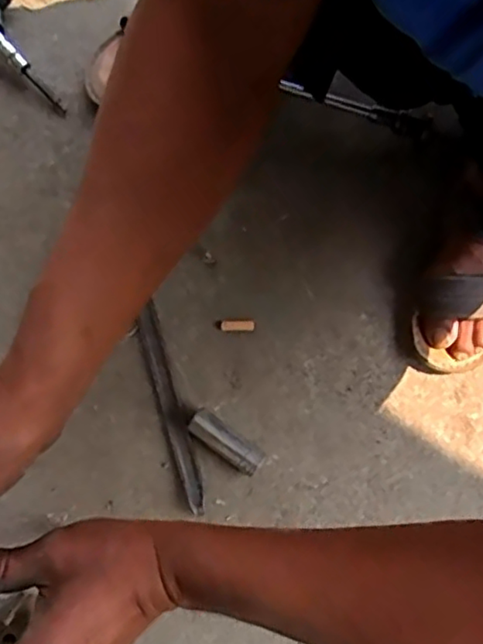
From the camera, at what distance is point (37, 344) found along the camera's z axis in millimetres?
333

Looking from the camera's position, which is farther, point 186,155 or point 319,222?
point 319,222

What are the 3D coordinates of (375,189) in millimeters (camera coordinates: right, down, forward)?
(141, -140, 657)

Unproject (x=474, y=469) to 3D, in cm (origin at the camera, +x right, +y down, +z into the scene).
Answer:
(22.6, 14.3, 60.3)

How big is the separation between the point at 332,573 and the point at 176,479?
0.31 metres

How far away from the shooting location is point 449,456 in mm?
605

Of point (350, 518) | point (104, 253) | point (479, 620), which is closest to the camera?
point (479, 620)

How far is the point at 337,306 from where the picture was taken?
0.64 meters

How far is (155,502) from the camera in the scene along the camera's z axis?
60.0 cm

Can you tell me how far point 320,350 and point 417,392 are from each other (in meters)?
0.10

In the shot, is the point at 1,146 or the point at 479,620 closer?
the point at 479,620

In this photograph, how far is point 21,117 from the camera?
2.215 feet

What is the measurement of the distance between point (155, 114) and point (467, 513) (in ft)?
1.55

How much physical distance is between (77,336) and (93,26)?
0.49 metres

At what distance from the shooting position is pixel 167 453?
600mm

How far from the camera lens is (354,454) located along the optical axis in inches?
23.90

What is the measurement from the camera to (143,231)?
1.173 feet

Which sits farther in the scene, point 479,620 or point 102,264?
point 102,264

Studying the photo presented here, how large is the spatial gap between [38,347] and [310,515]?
359 mm

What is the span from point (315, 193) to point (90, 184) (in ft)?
1.18

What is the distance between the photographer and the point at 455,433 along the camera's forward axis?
0.61 metres

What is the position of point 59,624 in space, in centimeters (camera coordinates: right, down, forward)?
(-9.5, 15.7, 32.0)

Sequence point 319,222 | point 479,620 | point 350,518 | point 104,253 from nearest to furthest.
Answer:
point 479,620 < point 104,253 < point 350,518 < point 319,222
